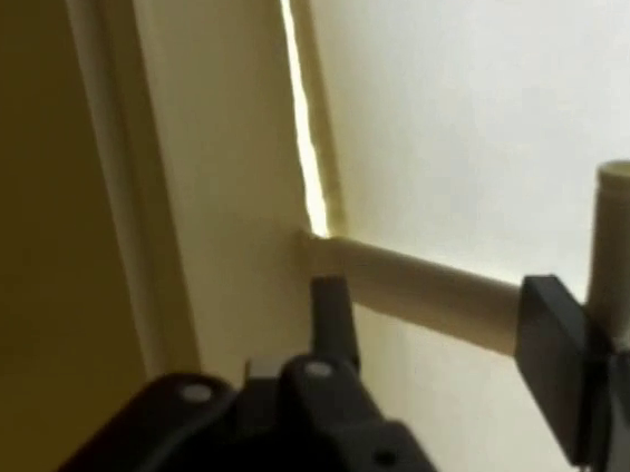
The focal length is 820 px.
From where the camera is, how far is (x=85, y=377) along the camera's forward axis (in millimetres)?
261

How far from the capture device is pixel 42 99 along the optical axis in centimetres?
21.5

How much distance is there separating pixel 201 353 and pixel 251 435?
0.096 metres

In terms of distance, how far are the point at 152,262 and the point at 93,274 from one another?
0.027m

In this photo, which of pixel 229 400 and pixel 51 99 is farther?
pixel 51 99

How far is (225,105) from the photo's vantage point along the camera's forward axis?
0.658 feet

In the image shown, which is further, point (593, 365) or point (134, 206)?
point (134, 206)

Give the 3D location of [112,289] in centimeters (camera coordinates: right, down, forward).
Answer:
(-5.5, 1.5, 21.9)

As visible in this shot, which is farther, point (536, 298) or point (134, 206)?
point (134, 206)

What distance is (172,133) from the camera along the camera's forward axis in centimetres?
19.3

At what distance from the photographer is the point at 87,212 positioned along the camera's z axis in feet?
0.701

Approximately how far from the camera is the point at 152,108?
189 millimetres

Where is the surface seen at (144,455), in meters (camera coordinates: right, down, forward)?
(-0.022, 0.028, 0.104)

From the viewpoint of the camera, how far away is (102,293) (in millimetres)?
226

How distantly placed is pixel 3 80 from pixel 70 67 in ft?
0.171

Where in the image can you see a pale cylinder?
(623, 244)

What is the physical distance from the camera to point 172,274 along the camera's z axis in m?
0.205
